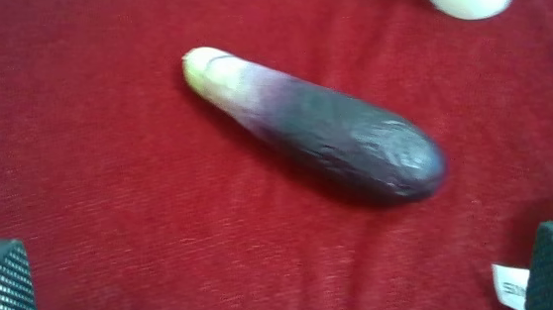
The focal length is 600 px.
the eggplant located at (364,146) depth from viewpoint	0.282 m
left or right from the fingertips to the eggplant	right
